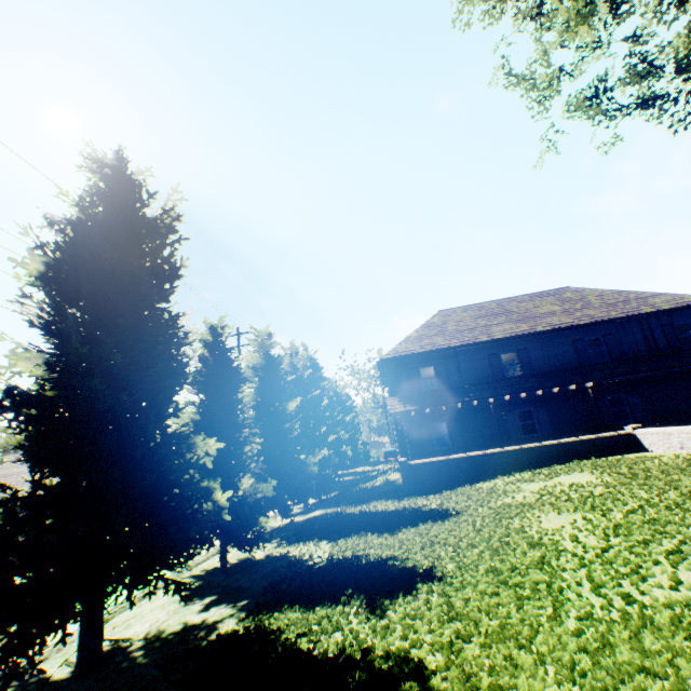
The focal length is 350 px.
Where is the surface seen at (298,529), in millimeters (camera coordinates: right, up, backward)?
(-2089, -8188, -15367)

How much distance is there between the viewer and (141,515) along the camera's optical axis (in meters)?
6.79

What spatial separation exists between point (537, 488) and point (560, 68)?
649 inches

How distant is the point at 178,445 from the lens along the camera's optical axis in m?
8.51

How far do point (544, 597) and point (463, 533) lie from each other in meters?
3.81

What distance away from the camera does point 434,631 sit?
14.8ft

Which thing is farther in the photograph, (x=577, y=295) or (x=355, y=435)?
(x=355, y=435)

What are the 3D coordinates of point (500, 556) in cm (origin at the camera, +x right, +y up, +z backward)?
(278, -379, -620)

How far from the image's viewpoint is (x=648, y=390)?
19641 mm

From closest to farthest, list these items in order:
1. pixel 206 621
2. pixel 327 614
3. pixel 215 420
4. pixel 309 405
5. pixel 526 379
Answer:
pixel 327 614 → pixel 206 621 → pixel 215 420 → pixel 526 379 → pixel 309 405

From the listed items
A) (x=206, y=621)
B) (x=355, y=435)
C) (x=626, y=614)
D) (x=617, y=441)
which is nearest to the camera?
(x=626, y=614)

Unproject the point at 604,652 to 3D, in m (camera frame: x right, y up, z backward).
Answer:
(2.38, -2.83, -3.18)

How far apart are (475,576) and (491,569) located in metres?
0.31

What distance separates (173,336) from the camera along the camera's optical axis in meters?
8.65

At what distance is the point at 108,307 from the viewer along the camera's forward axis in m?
8.51

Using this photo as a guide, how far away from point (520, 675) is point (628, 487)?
7703 mm

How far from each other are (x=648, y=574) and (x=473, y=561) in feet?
8.96

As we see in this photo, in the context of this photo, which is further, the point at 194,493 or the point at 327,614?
the point at 194,493

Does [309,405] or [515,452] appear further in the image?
[309,405]

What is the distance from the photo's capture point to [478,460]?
50.4 ft

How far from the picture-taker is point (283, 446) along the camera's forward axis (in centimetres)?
1762

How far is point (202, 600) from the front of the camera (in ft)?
30.2

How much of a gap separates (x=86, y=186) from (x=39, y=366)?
5.19m
